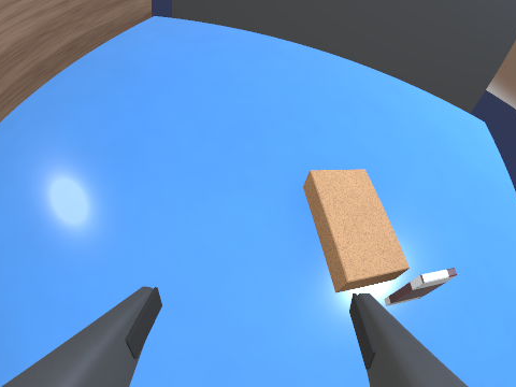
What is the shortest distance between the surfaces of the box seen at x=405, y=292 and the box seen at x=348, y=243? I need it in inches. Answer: About 0.5 inches
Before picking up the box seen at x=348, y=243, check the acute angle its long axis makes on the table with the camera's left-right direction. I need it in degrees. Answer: About 81 deg
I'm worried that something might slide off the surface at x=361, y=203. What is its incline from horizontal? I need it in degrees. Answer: About 0 deg
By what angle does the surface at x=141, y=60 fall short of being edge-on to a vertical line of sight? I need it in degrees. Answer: About 90 deg
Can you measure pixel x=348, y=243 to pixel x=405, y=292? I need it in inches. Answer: About 2.2 inches
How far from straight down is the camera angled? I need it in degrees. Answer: About 38 deg
